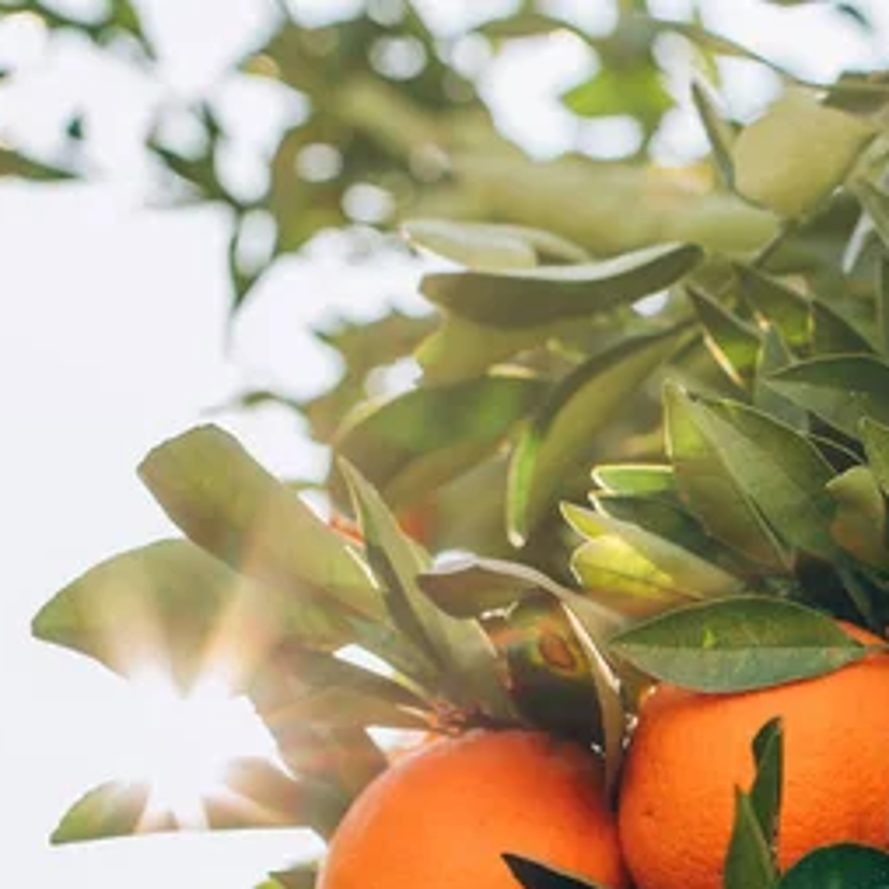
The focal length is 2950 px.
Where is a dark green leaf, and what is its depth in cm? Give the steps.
Pixel: (558, 288)
Opposite edges: (428, 299), (701, 260)
Apparent size = √((701 − 428)² + (299 − 260)²) = 276 px
Actual size ≈ 6.9 cm
Distance from the camera = focal length × actual size ÷ apparent size = 2950 × 6.9 ÷ 276 = 73.8 cm
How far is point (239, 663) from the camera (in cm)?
69.4
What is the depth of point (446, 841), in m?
0.680
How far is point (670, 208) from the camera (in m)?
0.828
